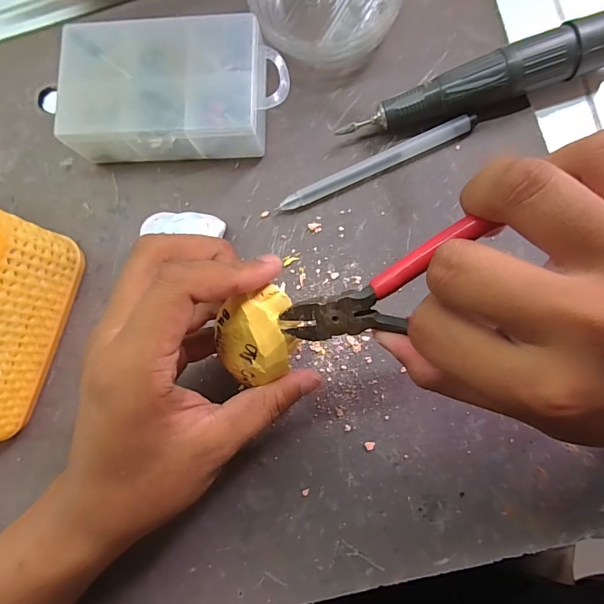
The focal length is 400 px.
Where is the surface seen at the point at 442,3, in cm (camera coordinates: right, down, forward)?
(8.9, -18.7, 25.9)

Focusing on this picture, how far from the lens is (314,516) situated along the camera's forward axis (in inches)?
8.80

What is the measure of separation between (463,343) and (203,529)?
0.194 m

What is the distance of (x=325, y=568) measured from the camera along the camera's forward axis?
8.58 inches

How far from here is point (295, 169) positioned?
26.0 cm

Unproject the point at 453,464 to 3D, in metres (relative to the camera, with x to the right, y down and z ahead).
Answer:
(0.087, 0.093, 0.216)

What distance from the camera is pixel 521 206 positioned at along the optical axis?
4.55 inches

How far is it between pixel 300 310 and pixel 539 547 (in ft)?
0.610

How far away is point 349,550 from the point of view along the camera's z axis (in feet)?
0.712

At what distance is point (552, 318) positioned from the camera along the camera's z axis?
10.7cm

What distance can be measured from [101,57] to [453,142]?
0.700 feet

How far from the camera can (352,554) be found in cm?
21.6

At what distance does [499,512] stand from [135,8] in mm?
400

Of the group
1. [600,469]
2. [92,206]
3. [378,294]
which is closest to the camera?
[378,294]

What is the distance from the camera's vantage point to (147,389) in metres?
0.153

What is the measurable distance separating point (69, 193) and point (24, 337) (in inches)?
3.89

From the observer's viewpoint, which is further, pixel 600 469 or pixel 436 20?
pixel 436 20

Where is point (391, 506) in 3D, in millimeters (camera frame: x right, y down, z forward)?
(52, 117, 217)

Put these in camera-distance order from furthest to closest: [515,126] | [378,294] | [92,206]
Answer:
[92,206]
[515,126]
[378,294]

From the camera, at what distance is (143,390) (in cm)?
15.2

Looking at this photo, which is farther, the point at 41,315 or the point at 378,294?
the point at 41,315

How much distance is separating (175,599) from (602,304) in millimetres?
263

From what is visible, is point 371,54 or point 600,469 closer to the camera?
point 600,469
